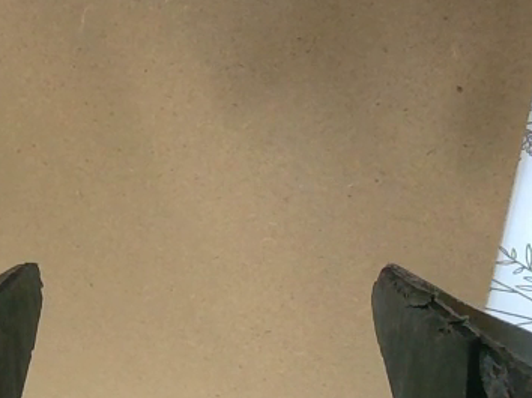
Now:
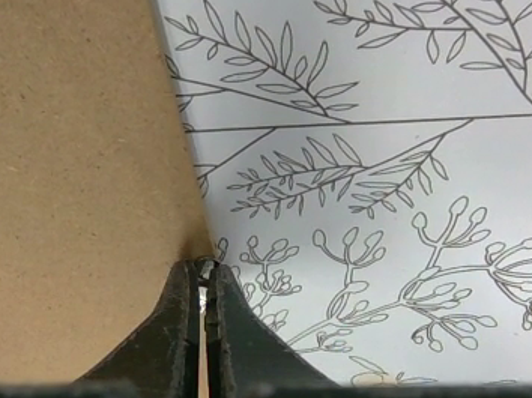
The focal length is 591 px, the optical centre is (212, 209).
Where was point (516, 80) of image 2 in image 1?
out of view
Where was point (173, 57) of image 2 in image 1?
[492, 266]
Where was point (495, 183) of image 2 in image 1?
out of view
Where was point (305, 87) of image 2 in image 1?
out of view
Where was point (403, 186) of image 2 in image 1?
out of view
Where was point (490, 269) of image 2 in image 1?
out of view
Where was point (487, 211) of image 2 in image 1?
out of view
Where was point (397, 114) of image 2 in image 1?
out of view
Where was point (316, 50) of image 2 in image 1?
out of view
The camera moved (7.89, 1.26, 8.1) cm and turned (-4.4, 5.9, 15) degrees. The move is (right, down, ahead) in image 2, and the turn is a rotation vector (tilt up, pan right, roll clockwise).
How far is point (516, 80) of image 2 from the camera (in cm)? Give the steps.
Match in image 1: out of view, so can't triangulate
Depth ≈ 11.4 cm
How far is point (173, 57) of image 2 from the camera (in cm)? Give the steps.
Match in image 1: (492, 266)
Lens distortion: small
Without the rotation = (492, 266) rotated by (4.4, -5.9, -15) degrees = (420, 156)
Disparity in x = 420 - 173 = 247 px
Pixels from centre = 420 - 212 = 208 px
Depth = (focal length * move right - pixels from centre * move ahead) / disparity = (591 * 7.89 - 208 * 8.1) / 247 = (4662.99 - 1684.8) / 247 = 2978.19 / 247 = 12.1 cm
